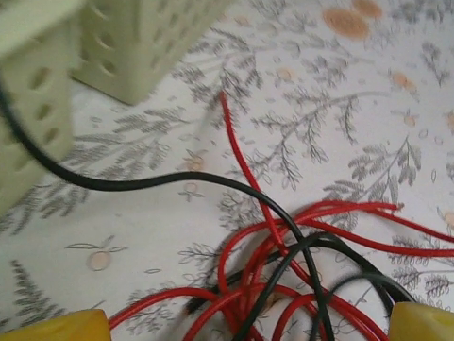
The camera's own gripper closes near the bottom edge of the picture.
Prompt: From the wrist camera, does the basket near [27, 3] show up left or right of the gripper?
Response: left

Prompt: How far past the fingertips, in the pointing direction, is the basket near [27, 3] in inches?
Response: approximately 1.4 in

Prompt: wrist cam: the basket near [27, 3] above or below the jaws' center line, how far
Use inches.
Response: up by 2.9 in

